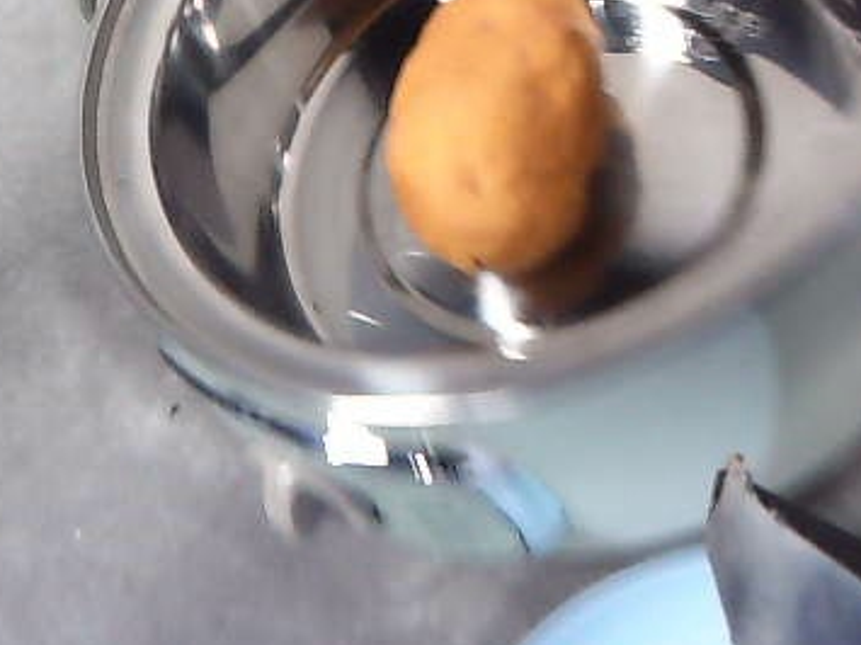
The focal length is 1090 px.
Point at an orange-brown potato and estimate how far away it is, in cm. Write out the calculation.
Pixel: (498, 120)
Endpoints: (390, 104), (607, 131)
Apparent span = sqrt((607 - 390)^2 + (131 - 104)^2) = 219 px
Actual span: about 6.4 cm
Distance from the camera = focal length * actual span / apparent span = 1090 * 6.4 / 219 = 31.9 cm
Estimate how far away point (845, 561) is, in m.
0.107
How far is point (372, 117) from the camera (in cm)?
39.8
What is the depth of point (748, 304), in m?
0.219
